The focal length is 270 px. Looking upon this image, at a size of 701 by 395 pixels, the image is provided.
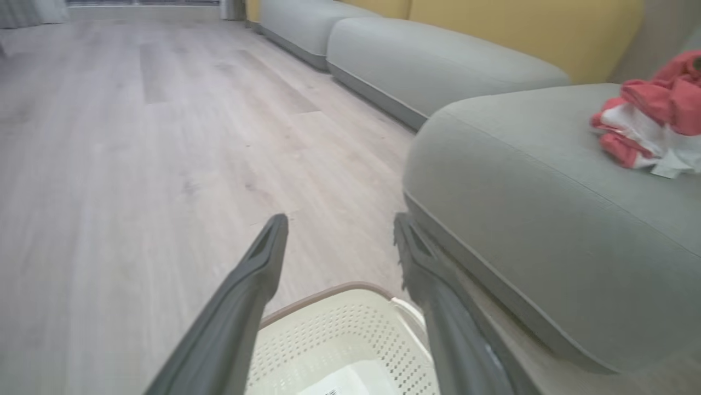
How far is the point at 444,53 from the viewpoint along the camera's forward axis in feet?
3.493

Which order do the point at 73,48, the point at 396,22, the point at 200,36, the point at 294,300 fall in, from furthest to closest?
the point at 200,36, the point at 73,48, the point at 396,22, the point at 294,300

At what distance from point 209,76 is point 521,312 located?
1834mm

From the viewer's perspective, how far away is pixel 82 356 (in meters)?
0.442

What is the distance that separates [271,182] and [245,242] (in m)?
0.248

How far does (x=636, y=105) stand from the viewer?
40.1cm

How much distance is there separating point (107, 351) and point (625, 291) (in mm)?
844

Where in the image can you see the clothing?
(645, 114)

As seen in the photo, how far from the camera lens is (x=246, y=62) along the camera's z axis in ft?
6.141

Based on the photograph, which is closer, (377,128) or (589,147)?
(589,147)

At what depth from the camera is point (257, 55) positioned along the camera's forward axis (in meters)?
2.053

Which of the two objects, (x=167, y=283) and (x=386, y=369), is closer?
(x=386, y=369)

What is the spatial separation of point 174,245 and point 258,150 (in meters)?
0.474

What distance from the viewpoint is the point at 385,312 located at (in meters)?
0.443

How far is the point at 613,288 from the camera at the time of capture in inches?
14.68

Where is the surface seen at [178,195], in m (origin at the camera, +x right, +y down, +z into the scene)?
(-0.500, 0.016, 0.782)

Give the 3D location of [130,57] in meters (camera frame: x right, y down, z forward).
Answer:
(-1.439, -0.875, 1.715)

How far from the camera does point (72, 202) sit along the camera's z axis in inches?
27.95
